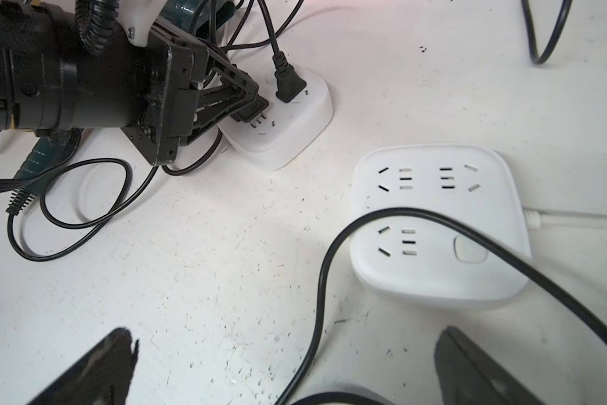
Are your fingers closer to the white power strip at [270, 140] or the black plug at [291, 84]?
the white power strip

